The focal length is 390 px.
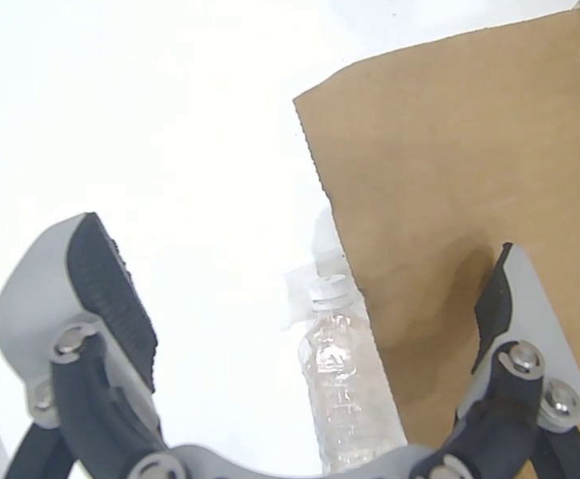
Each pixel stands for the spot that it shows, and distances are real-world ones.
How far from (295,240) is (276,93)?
0.402 feet

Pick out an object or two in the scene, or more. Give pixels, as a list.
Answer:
- clear water bottle (341,377)

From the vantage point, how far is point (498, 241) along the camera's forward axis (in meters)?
0.131

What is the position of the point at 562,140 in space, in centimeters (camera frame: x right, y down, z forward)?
(9.8, -3.5, 13.2)

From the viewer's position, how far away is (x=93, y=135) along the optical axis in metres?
0.341

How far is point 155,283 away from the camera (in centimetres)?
34.8

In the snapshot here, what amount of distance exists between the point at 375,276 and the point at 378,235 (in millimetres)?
14

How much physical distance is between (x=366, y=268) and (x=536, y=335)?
5.6 cm

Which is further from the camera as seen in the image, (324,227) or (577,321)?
(324,227)

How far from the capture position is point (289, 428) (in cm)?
34.4

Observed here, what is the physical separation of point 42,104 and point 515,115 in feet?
1.253

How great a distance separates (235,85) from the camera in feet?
1.039

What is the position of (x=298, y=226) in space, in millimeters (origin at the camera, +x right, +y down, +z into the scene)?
(7, -11, 322)

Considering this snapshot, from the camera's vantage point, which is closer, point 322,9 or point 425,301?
point 425,301

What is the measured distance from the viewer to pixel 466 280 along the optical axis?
5.17 inches

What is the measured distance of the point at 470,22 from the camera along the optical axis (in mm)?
282

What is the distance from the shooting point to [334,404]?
1.101 feet

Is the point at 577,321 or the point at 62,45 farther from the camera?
the point at 62,45
